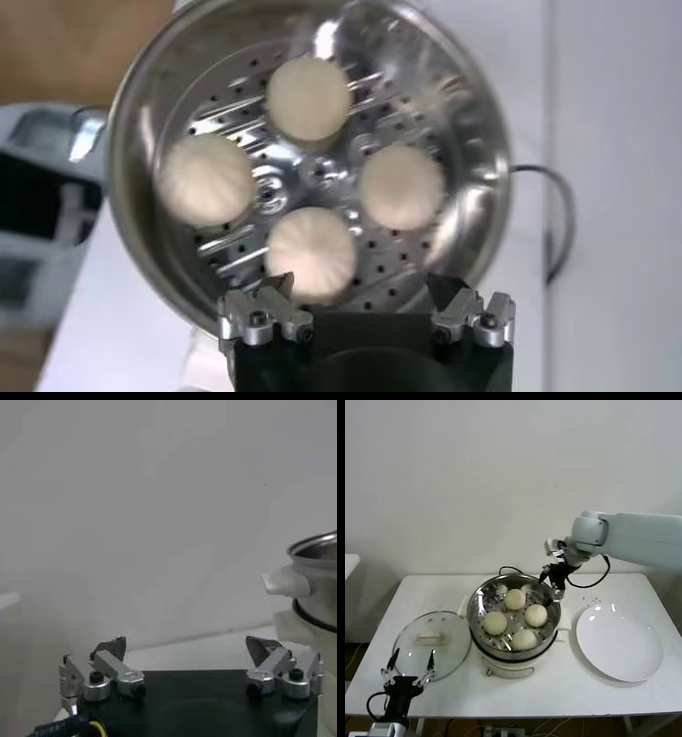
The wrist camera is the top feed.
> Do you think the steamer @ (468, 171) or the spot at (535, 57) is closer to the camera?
The steamer @ (468, 171)
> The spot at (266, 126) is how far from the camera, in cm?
32.4 cm
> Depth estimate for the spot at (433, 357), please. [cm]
13.6 cm
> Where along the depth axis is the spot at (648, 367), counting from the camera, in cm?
47.2 cm
